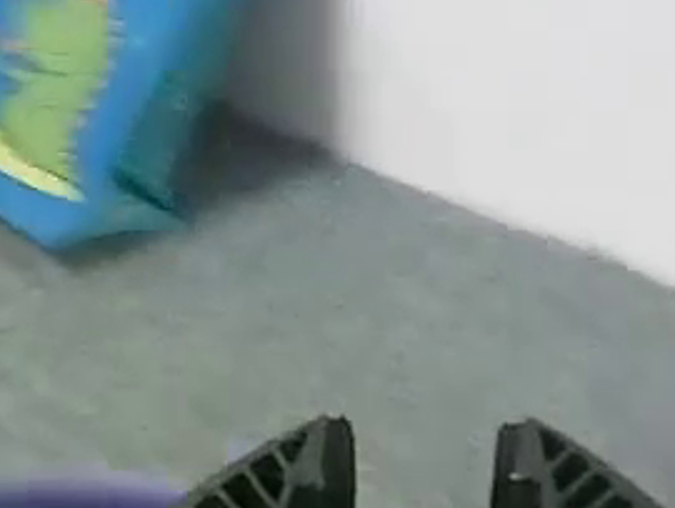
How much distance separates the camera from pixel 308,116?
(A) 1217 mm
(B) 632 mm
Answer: (B)
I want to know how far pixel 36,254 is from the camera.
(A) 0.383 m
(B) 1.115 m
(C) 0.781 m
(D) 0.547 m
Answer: (D)
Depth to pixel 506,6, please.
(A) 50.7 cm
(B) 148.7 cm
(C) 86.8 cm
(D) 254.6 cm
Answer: (A)
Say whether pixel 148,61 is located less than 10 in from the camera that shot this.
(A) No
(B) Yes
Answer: (A)
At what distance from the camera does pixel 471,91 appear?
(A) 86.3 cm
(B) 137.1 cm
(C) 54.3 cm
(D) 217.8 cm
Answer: (C)
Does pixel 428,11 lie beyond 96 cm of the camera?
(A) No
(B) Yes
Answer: (A)
